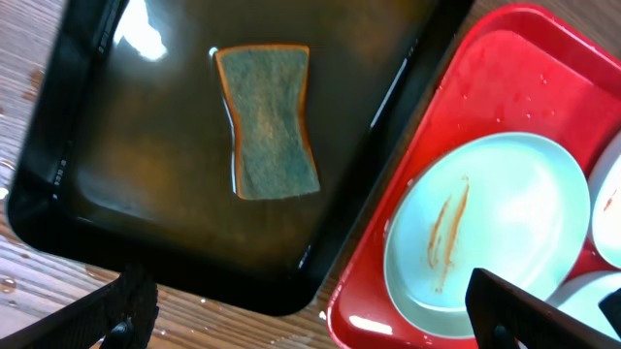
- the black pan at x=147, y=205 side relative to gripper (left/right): Left.
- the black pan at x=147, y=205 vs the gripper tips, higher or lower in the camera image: Higher.
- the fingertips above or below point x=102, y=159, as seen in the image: Below.
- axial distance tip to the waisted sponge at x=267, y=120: 11.2 cm.
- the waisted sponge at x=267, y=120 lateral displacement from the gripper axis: Left 2.6 cm.
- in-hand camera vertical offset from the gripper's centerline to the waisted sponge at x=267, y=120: Up 1.9 cm.
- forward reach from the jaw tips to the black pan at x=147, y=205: 11.6 cm.
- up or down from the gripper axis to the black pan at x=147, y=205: Down.
